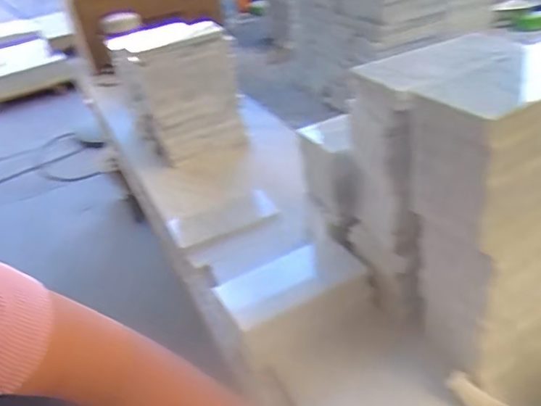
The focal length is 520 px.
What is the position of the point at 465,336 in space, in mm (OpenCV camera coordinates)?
(180, 124, 483)

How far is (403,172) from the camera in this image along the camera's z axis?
1.535 ft

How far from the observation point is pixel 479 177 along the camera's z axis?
0.376m

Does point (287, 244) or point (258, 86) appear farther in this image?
point (258, 86)

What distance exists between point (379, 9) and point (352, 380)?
0.659m

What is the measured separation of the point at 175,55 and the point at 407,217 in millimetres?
524

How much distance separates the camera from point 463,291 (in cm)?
45.2

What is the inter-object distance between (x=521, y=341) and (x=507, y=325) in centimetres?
4.1

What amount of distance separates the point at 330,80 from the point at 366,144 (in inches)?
23.55

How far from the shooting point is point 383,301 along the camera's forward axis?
593mm

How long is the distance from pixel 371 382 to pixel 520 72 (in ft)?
1.028

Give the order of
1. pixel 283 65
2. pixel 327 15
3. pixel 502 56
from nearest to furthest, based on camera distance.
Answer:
1. pixel 502 56
2. pixel 327 15
3. pixel 283 65

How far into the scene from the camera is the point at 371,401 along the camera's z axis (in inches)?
19.76

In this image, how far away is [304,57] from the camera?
118.1 centimetres

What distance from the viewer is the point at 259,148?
0.972 m

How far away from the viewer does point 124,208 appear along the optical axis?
8.141ft

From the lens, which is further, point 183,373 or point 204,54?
point 204,54

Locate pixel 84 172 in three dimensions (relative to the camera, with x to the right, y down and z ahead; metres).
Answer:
(-0.933, -0.151, 2.621)

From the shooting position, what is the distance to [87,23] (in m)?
1.422

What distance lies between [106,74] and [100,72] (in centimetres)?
3.4

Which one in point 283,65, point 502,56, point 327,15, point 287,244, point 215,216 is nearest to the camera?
point 502,56

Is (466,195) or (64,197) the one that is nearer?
(466,195)

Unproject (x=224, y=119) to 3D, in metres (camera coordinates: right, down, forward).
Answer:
(-0.083, -0.151, 0.940)
